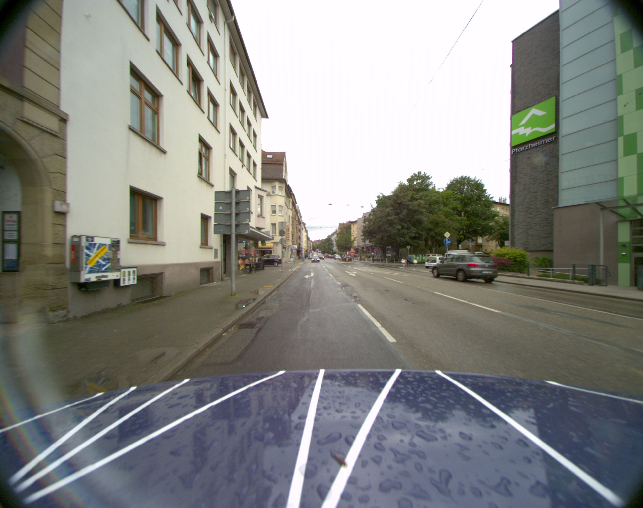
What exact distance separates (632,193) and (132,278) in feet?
84.6

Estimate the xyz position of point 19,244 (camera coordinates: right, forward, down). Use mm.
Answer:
(-5954, 4430, -237)

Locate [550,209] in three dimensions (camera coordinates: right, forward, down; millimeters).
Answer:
(18662, 18499, -3841)

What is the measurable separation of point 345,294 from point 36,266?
28.5 feet

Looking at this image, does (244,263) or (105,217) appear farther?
(244,263)

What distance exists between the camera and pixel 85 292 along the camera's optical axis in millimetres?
5046

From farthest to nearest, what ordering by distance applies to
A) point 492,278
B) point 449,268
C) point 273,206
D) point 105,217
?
1. point 273,206
2. point 449,268
3. point 492,278
4. point 105,217

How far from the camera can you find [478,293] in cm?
969

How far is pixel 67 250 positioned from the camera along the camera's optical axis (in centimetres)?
480

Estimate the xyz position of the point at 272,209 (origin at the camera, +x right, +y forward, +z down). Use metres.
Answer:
(-8.13, 36.63, -7.59)

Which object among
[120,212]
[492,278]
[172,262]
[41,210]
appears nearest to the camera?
[41,210]

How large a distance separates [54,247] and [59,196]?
42.5 inches

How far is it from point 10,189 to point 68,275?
1.92 meters

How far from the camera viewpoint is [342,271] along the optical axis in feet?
74.3

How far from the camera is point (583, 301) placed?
27.2ft

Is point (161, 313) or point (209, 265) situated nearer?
point (161, 313)

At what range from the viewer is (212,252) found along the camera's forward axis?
468 inches

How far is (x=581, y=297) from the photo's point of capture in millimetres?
9393

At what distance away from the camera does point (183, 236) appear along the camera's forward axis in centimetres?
922

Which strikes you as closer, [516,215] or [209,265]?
[209,265]

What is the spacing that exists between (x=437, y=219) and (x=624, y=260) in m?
28.6

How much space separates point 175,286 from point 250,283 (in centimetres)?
451

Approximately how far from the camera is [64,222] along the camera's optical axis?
191 inches
